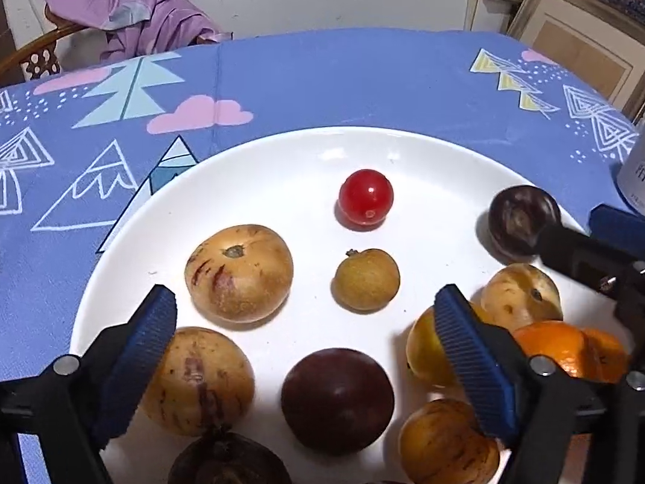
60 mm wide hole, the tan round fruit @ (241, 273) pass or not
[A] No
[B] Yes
B
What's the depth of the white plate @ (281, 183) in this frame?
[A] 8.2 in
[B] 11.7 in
A
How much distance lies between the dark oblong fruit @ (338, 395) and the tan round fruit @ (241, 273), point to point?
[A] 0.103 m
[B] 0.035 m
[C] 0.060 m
C
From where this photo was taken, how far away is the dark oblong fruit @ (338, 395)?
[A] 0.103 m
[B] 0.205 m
A
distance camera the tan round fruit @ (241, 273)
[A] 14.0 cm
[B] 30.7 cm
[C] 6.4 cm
A
